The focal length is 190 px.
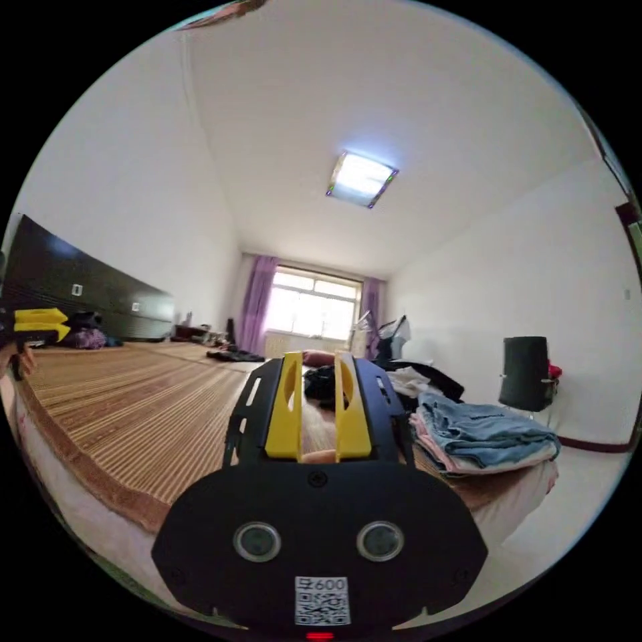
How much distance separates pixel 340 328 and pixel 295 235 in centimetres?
222.4

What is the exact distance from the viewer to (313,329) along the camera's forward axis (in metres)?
4.244

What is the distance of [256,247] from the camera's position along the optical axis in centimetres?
366.3

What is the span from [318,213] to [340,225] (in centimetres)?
42.0

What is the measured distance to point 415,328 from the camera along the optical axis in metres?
3.274

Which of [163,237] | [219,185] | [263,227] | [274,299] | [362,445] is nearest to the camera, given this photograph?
[362,445]

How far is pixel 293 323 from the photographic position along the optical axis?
4.161 meters

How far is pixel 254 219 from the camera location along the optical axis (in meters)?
2.828

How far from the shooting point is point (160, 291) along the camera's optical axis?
1520mm

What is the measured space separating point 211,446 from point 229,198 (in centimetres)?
332.6

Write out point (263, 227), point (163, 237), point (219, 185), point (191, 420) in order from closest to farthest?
point (191, 420) → point (163, 237) → point (219, 185) → point (263, 227)

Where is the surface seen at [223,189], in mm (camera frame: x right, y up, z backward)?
(-1470, 2127, -2143)

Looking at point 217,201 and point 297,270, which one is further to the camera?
point 297,270

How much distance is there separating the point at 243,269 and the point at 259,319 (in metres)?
1.226

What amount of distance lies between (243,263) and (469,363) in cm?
457.6

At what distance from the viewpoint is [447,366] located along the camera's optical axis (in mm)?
2470

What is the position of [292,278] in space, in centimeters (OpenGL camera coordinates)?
(-65.8, 123.1, -423.6)

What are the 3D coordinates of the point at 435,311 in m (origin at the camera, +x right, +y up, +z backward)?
(1.883, 0.344, -2.796)

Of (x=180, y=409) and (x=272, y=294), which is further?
(x=272, y=294)

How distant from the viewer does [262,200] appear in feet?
7.939

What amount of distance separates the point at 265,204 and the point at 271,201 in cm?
12.0

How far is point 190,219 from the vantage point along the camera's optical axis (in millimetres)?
1739

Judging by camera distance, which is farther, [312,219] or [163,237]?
[312,219]
